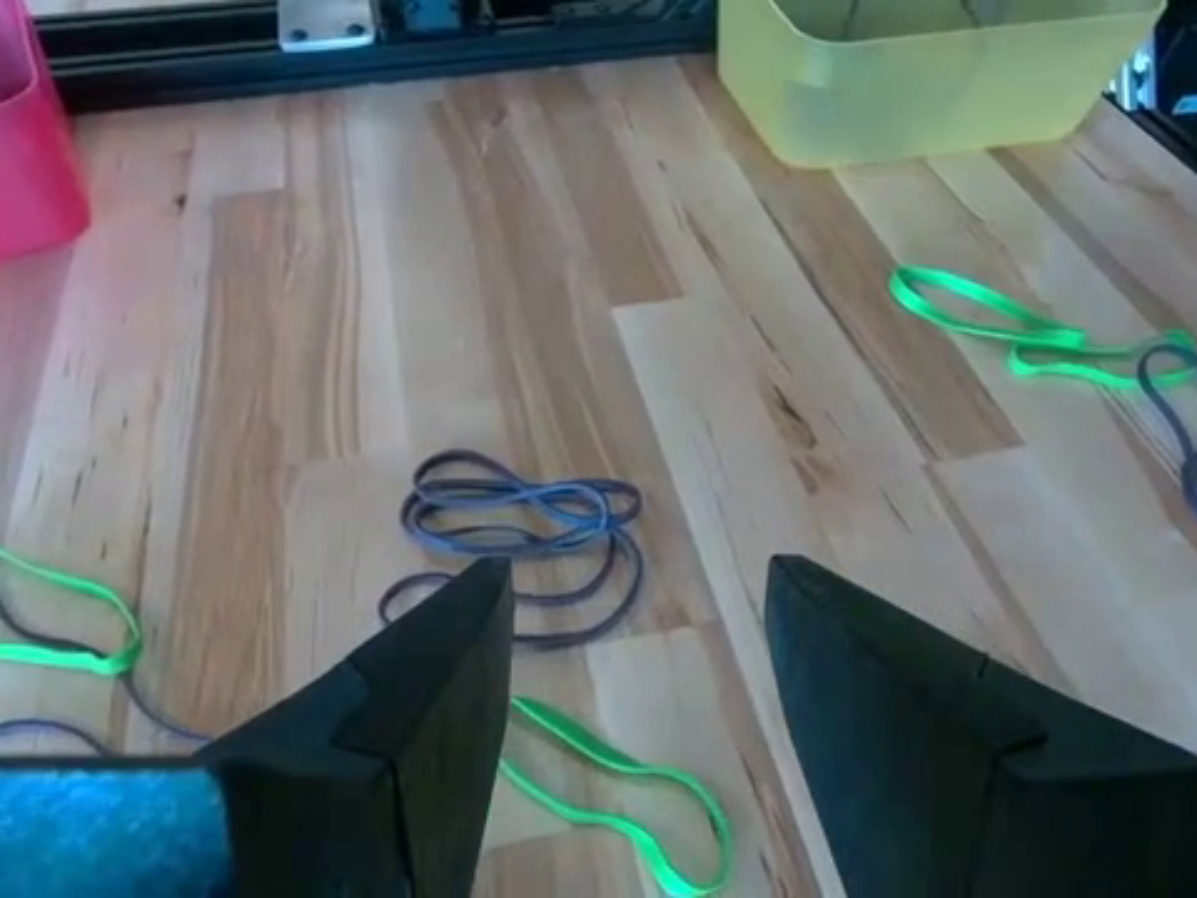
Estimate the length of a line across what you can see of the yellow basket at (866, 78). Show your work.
Physical size ≈ 18.6 cm
Edges: (724, 83), (1105, 83)
Apparent size = 1105 - 724 = 381 px
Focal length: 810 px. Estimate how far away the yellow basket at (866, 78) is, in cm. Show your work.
Distance from the camera = focal length · physical size / apparent size = 810 · 18.6 / 381 = 39.5 cm
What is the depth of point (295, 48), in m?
0.422
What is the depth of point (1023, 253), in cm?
36.2
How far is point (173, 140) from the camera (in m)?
0.405
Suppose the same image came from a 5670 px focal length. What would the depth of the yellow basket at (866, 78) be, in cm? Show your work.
Distance from the camera = focal length · physical size / apparent size = 5670 · 18.6 / 381 = 276.8 cm
